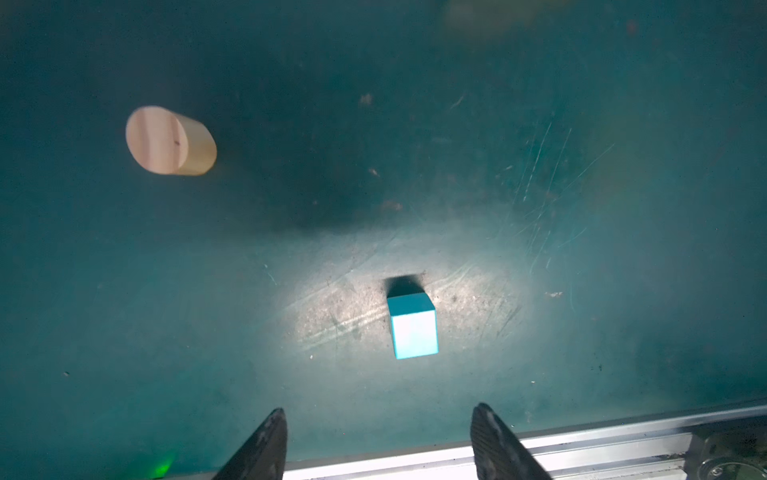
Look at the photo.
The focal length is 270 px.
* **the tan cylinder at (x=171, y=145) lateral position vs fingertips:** Left by 4.1 inches
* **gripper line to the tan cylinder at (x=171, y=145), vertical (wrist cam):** Up by 3.0 inches
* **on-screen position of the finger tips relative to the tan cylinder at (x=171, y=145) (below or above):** Below
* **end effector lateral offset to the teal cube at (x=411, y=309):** Right by 0.9 inches
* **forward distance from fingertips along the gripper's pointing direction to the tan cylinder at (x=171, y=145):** 3.5 inches
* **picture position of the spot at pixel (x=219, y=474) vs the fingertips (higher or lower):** Lower
